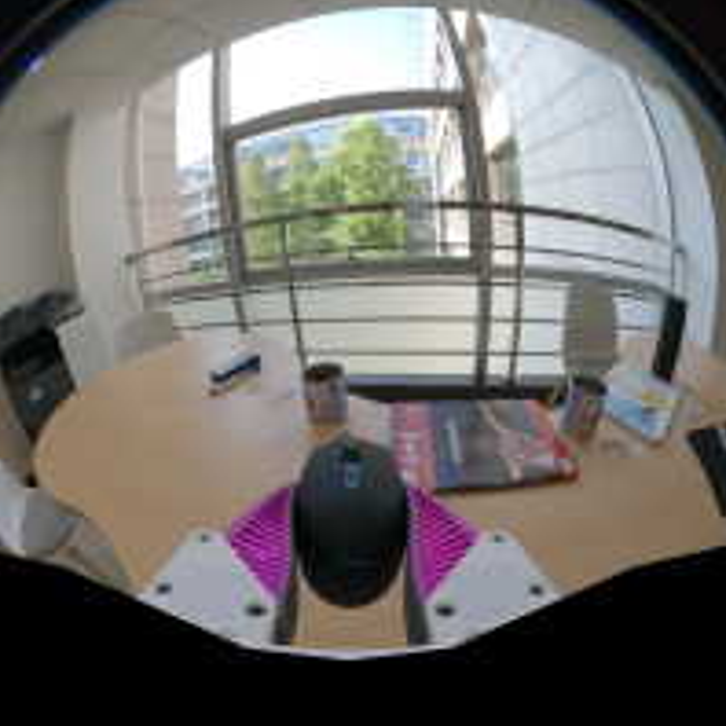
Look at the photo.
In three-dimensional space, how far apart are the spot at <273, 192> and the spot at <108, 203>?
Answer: About 1.35 metres
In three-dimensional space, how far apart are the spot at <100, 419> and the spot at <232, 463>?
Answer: About 0.46 metres
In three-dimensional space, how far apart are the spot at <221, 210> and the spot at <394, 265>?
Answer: About 1.14 metres
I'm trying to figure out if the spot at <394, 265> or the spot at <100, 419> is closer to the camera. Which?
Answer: The spot at <100, 419>
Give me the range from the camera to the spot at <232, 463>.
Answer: About 0.45 metres
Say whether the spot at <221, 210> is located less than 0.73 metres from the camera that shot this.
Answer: No
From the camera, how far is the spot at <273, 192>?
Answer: About 1.67 metres
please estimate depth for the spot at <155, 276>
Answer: About 2.03 metres
